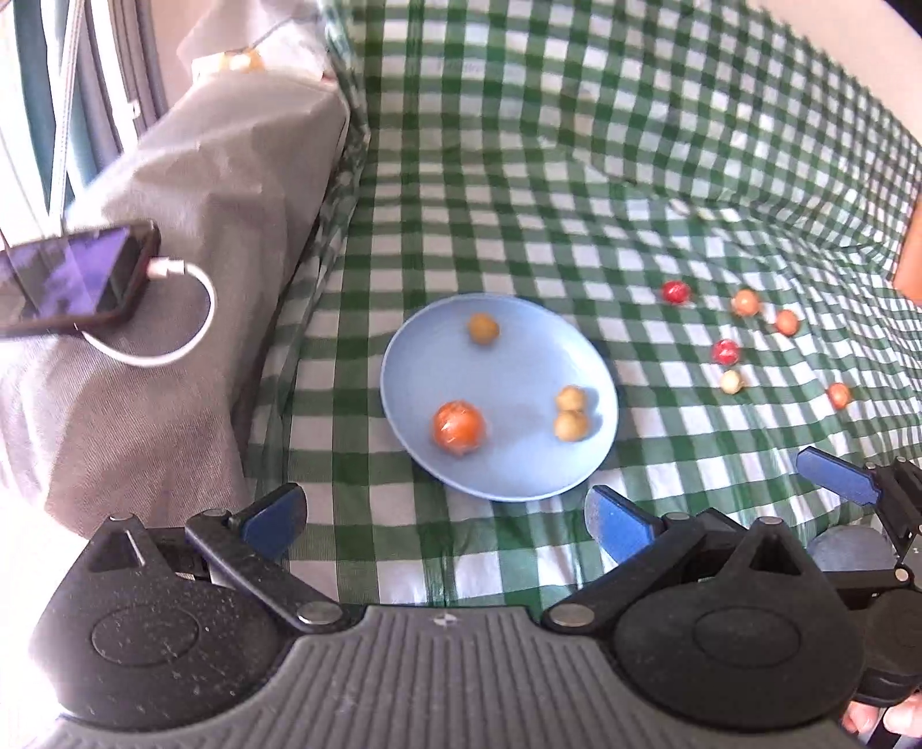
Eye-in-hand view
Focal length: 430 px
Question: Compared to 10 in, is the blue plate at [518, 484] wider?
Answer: No

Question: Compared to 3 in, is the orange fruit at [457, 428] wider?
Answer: No

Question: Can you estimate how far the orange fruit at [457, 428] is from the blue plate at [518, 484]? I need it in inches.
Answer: 2.5 in

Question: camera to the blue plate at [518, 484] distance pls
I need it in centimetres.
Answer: 30.8 cm

